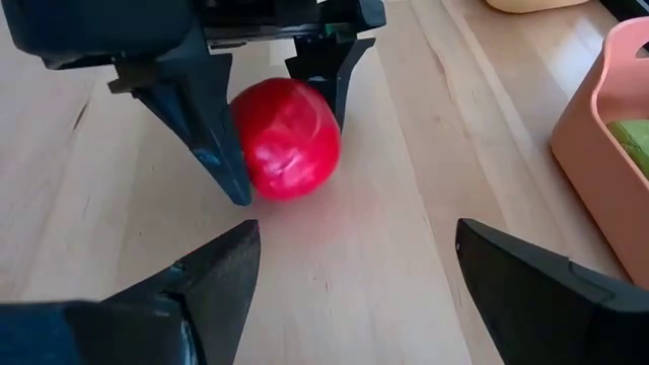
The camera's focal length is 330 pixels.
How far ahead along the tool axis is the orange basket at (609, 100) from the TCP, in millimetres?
139 mm
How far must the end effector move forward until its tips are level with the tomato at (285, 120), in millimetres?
74 mm
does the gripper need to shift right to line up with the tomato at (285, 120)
no
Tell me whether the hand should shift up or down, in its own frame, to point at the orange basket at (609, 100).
up
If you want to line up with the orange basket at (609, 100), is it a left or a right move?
right
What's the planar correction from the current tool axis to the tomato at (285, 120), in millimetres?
left by 31 mm, then up by 26 mm
